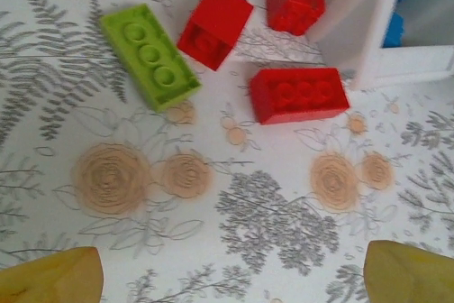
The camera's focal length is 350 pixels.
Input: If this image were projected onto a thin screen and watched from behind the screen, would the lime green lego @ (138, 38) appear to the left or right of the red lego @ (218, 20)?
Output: Right.
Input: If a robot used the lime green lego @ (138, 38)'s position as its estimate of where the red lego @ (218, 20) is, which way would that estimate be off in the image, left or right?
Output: Left.
